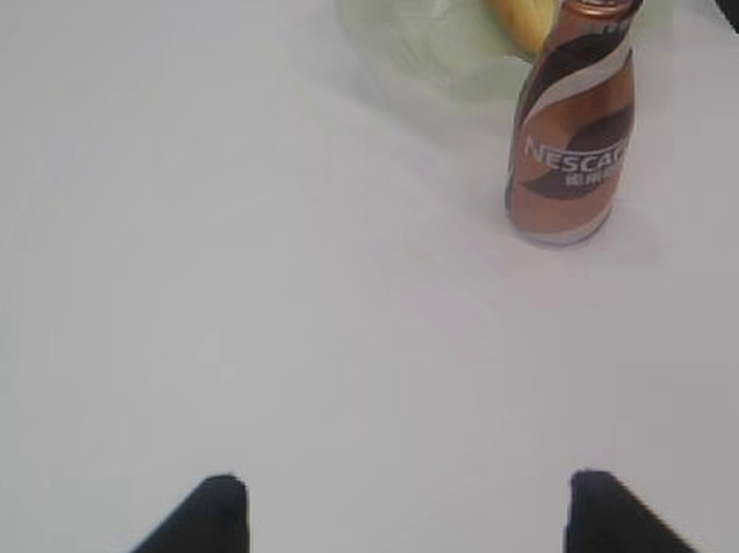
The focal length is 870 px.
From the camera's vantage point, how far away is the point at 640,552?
92mm

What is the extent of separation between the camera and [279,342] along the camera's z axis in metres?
0.44

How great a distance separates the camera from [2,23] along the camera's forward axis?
62.6cm

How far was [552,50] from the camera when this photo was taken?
39.9 centimetres

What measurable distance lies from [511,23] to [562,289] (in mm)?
198

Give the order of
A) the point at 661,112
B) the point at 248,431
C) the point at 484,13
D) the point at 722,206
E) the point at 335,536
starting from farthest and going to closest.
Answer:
the point at 484,13, the point at 661,112, the point at 722,206, the point at 248,431, the point at 335,536

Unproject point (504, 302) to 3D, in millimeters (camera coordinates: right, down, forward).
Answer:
(70, 13, 447)

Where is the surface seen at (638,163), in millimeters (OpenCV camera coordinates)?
(159, -66, 513)

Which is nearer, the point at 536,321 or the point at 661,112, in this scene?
the point at 536,321

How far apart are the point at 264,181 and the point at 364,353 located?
138 millimetres

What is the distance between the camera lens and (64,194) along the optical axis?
51.2 cm

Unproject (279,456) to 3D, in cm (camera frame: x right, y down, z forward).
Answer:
(-4.1, 8.2, 39.4)

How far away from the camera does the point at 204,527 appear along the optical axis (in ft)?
0.33

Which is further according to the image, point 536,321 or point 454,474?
point 536,321

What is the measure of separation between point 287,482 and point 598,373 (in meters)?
0.16

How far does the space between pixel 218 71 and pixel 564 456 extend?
345 mm

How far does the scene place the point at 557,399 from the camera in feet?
1.34

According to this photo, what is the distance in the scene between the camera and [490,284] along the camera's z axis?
0.46 metres

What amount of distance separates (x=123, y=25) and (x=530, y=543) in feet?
1.49

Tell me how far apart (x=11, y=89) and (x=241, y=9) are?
0.17m

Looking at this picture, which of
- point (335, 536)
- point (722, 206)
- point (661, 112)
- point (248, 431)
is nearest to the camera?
point (335, 536)

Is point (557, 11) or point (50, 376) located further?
point (50, 376)

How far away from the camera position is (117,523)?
0.38 m
